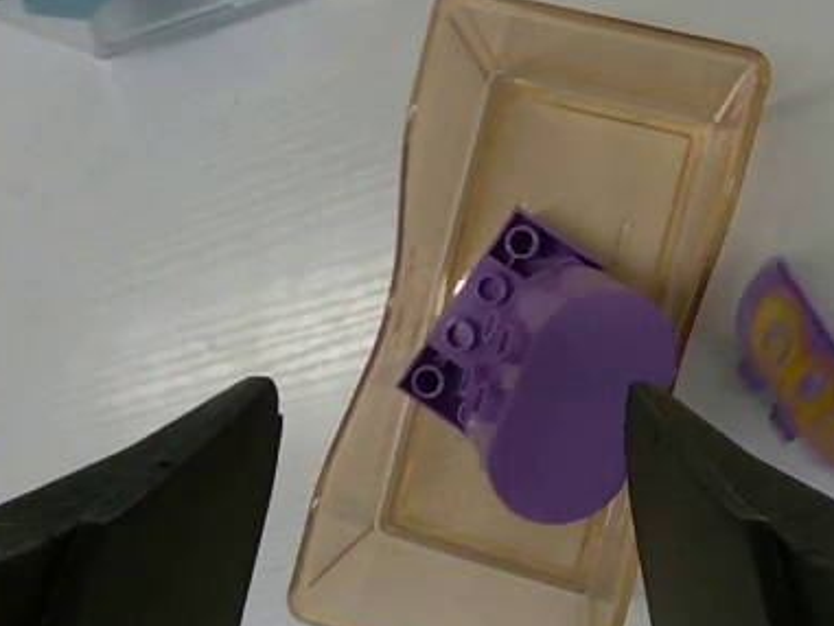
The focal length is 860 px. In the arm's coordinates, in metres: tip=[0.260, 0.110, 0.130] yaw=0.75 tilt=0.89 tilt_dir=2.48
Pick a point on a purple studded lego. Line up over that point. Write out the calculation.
Purple studded lego: pixel (473, 346)
Where the gripper would land: (504, 372)
Gap right in the picture ≈ -0.012 m
Gap up in the picture ≈ 0.005 m
Picture right, in the arm's axes = (cos(yaw), sin(yaw)) = (cos(0.75), sin(0.75)) = (0.732, 0.682)
Picture up, in the arm's axes = (-sin(yaw), cos(yaw)) = (-0.682, 0.732)
Move = gap right × picture right + gap up × picture up = -0.012 × (0.732, 0.682) + 0.005 × (-0.682, 0.732) = (-0.012, -0.005) m
Goal = tip + move = (0.260, 0.110) + (-0.012, -0.005) = (0.248, 0.105) m
Length of the move = √((-0.012)² + (-0.005)²) = 0.013 m
Lined up to begin with (within 0.02 m)? 0.013 < 0.02, so yes
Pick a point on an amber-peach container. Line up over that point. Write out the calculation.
Amber-peach container: pixel (421, 211)
Where the gripper would land: (504, 372)
Gap right in the picture ≈ -0.028 m
Gap up in the picture ≈ 0.041 m
Picture right, in the arm's axes = (cos(yaw), sin(yaw)) = (cos(0.75), sin(0.75)) = (0.732, 0.682)
Picture up, in the arm's axes = (-sin(yaw), cos(yaw)) = (-0.682, 0.732)
Move = gap right × picture right + gap up × picture up = -0.028 × (0.732, 0.682) + 0.041 × (-0.682, 0.732) = (-0.048, 0.011) m
Goal = tip + move = (0.260, 0.110) + (-0.048, 0.011) = (0.212, 0.121) m
Length of the move = √((-0.048)² + 0.011²) = 0.049 m
Lined up to begin with (within 0.02 m)? 0.049 ≥ 0.02, so no
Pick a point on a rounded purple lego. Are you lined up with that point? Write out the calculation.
Rounded purple lego: pixel (576, 397)
Where the gripper would land: (504, 372)
Gap right in the picture ≈ 0.017 m
Gap up in the picture ≈ -0.005 m
Picture right, in the arm's axes = (cos(yaw), sin(yaw)) = (cos(0.75), sin(0.75)) = (0.732, 0.682)
Picture up, in the arm's axes = (-sin(yaw), cos(yaw)) = (-0.682, 0.732)
Move = gap right × picture right + gap up × picture up = 0.017 × (0.732, 0.682) + (-0.005) × (-0.682, 0.732) = (0.016, 0.008) m
Goal = tip + move = (0.260, 0.110) + (0.016, 0.008) = (0.276, 0.118) m
Length of the move = √(0.016² + 0.008²) = 0.018 m
Lined up (within 0.02 m)? 0.018 < 0.02, so yes
